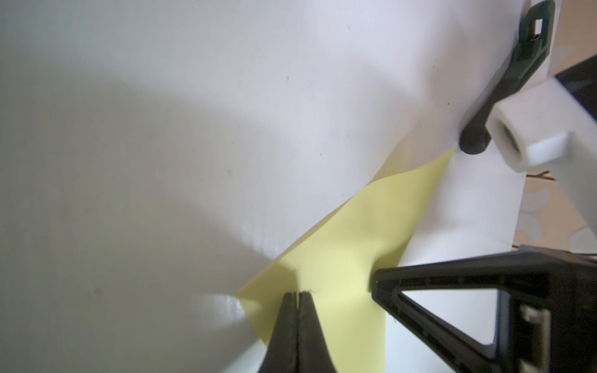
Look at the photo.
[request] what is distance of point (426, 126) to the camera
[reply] 5.6 in
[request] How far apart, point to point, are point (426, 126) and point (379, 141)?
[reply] 2.1 in
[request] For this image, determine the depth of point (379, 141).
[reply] 4.5 in
